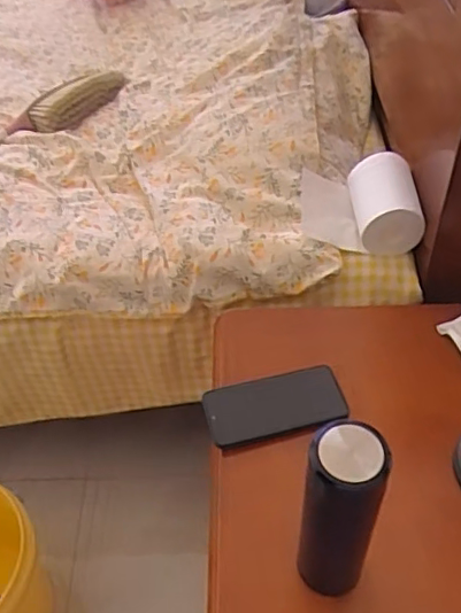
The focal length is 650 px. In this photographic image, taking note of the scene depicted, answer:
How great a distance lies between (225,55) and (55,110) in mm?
316

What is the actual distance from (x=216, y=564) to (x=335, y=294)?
15.78 inches

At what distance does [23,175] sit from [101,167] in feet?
0.423

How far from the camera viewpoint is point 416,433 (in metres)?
0.747

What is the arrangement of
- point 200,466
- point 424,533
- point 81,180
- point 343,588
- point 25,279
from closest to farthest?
point 343,588 → point 424,533 → point 25,279 → point 81,180 → point 200,466

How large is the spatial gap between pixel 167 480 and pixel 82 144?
61.5 cm

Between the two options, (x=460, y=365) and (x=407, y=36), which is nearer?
(x=460, y=365)

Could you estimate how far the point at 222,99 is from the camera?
3.378ft

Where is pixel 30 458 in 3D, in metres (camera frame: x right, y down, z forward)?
(-0.378, 0.288, 1.250)

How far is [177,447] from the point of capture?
1.206 metres

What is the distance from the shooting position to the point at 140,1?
4.644ft

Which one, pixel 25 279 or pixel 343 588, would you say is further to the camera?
pixel 25 279

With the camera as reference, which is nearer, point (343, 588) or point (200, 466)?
point (343, 588)

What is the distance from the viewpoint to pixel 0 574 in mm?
1127

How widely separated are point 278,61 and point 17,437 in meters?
0.844

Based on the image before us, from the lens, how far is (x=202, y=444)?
1195 mm

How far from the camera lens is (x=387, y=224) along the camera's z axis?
0.858m

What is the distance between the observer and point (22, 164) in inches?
41.91

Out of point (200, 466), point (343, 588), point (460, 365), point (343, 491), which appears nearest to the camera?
point (343, 491)

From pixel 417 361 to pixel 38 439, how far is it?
777 mm

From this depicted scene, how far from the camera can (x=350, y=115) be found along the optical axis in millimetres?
1065

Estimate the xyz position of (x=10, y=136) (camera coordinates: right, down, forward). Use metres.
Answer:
(-0.376, -0.292, 1.113)

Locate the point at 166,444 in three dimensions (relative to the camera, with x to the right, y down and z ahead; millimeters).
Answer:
(-118, 254, 1207)
